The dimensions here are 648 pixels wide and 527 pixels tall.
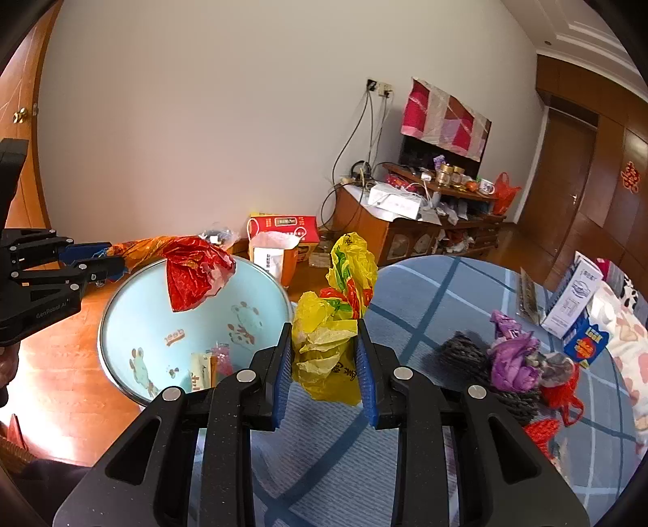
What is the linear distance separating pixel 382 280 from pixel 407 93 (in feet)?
5.079

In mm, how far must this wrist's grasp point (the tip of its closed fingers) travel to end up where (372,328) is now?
123

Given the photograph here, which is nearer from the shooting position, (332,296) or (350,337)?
(350,337)

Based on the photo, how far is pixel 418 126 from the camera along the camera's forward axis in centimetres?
120.5

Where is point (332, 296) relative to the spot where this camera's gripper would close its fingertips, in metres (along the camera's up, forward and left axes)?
(0.020, 0.003, -0.005)

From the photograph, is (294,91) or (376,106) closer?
(294,91)

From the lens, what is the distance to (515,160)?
2219 millimetres

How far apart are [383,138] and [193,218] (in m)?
1.220

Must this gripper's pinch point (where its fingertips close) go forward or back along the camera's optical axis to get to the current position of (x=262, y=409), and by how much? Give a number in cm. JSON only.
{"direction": "back", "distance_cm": 6.5}

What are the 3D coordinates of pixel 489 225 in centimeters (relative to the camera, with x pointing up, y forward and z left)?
(32.9, 166.1, -135.9)

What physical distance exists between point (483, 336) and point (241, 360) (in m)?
0.378

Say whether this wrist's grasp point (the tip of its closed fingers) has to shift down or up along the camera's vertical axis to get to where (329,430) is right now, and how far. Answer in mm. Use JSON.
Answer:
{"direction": "down", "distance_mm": 78}

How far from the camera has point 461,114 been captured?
1268 mm

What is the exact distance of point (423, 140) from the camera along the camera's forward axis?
1.281m

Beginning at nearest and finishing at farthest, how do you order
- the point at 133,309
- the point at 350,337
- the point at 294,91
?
the point at 350,337 < the point at 133,309 < the point at 294,91

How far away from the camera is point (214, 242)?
3.678ft

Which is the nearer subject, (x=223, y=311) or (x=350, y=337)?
(x=350, y=337)

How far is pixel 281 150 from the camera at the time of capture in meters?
1.212

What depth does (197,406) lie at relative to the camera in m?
0.064

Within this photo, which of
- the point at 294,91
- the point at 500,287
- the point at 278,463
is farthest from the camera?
the point at 294,91

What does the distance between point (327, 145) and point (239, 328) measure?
3.969 feet

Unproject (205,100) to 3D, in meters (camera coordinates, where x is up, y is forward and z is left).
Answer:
(0.780, 0.899, 0.545)

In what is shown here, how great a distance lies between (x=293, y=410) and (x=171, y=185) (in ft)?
4.150

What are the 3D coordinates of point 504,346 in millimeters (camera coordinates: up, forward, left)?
(-66, 156, -150)

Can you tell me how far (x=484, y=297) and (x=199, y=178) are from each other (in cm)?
127.0

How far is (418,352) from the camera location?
0.224 m

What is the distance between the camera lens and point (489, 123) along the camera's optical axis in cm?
142.1
